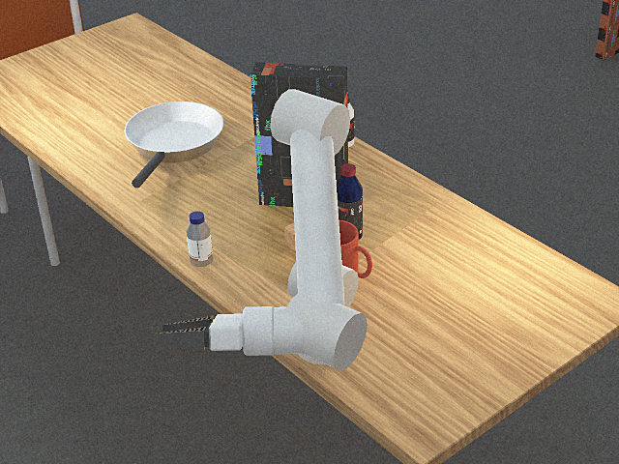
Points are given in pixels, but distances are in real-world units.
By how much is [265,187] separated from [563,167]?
173.2 centimetres

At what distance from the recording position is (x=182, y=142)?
2616 millimetres

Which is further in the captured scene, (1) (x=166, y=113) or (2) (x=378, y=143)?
(2) (x=378, y=143)

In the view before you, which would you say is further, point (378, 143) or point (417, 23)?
point (417, 23)

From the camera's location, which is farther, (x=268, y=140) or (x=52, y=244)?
(x=52, y=244)

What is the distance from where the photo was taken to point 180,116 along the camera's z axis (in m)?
2.700

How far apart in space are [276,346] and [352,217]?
2.474 feet

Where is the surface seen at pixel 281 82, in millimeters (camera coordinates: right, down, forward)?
(-57, -306, 2204)

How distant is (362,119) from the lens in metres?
4.094

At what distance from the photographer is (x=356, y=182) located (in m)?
2.207

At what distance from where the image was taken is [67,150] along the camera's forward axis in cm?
261.2

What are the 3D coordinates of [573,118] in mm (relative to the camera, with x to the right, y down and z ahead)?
(993, -428, 4052)

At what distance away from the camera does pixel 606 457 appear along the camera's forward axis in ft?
8.869

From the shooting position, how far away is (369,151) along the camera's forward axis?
2566 millimetres

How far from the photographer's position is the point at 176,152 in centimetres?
250.8

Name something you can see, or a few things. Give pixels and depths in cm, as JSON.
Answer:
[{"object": "bottle", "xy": [350, 197], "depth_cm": 220.7}]

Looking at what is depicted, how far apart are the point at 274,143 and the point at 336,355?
0.880 meters

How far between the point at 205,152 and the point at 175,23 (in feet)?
7.878
